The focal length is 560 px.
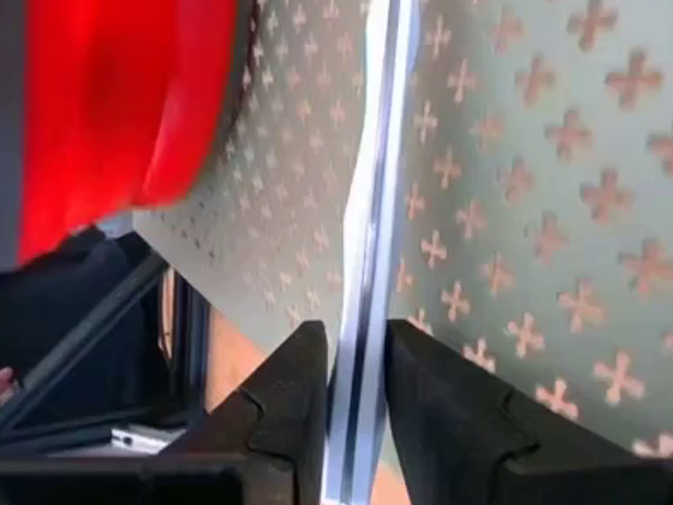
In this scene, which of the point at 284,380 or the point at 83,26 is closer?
the point at 284,380

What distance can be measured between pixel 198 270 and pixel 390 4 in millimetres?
141

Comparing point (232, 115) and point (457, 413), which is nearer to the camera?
point (457, 413)

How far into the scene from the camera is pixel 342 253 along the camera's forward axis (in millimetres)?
137

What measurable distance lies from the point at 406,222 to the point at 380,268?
16 mm

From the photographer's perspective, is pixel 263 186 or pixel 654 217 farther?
pixel 263 186

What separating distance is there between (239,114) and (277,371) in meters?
0.121

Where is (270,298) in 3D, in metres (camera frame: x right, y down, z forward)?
(-0.021, 0.014, 0.169)

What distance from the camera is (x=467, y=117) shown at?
0.338ft

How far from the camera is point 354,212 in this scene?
10.9cm

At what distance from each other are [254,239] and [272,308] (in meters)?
0.023

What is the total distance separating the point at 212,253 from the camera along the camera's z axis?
0.208m

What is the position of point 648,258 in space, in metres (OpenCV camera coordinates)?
(0.042, 0.001, 0.078)

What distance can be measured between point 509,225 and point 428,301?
2.5 cm

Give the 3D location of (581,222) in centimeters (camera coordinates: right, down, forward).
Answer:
(3.7, -0.5, 8.6)

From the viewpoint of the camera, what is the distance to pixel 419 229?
0.115 m

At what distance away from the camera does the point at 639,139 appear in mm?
78

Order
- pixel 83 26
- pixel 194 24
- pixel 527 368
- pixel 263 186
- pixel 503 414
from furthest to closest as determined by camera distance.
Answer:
pixel 263 186
pixel 194 24
pixel 83 26
pixel 527 368
pixel 503 414

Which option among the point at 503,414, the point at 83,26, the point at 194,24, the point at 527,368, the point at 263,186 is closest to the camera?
the point at 503,414

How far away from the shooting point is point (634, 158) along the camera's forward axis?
0.259 ft

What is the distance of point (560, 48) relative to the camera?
8.7 centimetres

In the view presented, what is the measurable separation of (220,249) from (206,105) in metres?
0.059

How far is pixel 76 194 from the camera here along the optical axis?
144mm
